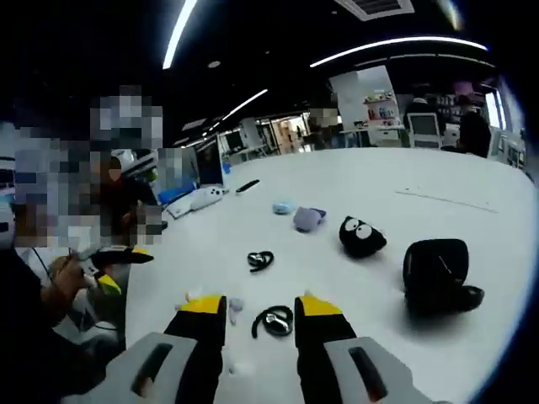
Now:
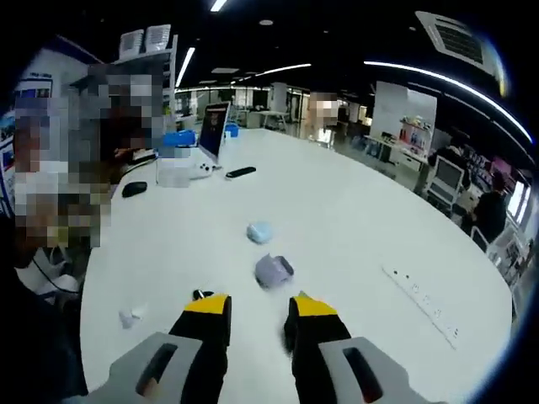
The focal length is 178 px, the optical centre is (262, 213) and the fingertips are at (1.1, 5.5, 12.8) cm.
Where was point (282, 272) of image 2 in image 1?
[316, 216]
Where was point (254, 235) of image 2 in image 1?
[282, 209]
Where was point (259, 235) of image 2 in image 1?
[287, 207]
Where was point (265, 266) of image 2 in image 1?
[303, 215]
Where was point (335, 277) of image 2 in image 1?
[362, 207]
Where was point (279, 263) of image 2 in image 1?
[313, 210]
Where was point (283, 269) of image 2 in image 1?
[316, 213]
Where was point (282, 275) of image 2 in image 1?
[316, 218]
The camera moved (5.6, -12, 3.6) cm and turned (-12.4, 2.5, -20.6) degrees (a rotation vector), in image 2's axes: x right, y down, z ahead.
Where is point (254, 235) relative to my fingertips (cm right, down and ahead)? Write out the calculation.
In image 1: (282, 209)
Lens distortion: small
Corrected for the turn = (282, 209) rotated by (12.4, -2.5, 20.6) degrees = (282, 177)
Parallax in y = 177 − 235 = -58 px
Pixels from centre = 177 − 213 = -36 px
Depth = (focal length × move down − pixels from centre × move ahead) / parallax = (178 × (-12) − (-36) × 3.6) / (-58) = (-2136 − (-129.6)) / (-58) = -2006.4 / (-58) = 34.6 cm
Right of the camera = (x − centre x) × depth / focal length = (254 − 262) × 34.6 / 178 = -1.6 cm
Down from the camera = (y − centre y) × depth / focal length = (235 − 213) × 34.6 / 178 = 4.3 cm
Offset = (right, down, depth) − fingertips = (-1.6, 4.3, 34.6) − (1.1, 5.5, 12.8) = (-2.7, -1.2, 21.8) cm
Between the fingers? no
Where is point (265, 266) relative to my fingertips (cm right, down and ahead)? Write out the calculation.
In image 1: (303, 215)
Lens distortion: small
Corrected for the turn = (303, 215) rotated by (12.4, -2.5, 20.6) degrees = (299, 190)
Parallax in y = 190 − 266 = -76 px
Pixels from centre = 190 − 213 = -23 px
Depth = (focal length × move down − pixels from centre × move ahead) / parallax = (178 × (-12) − (-23) × 3.6) / (-76) = (-2136 − (-82.8)) / (-76) = -2053.2 / (-76) = 27.0 cm
Right of the camera ≈ 0.4 cm
Down from the camera ≈ 8.4 cm
Offset = (right, down, depth) − fingertips = (0.4, 8.4, 27.0) − (1.1, 5.5, 12.8) = (-0.7, 2.9, 14.2) cm
Between the fingers? no
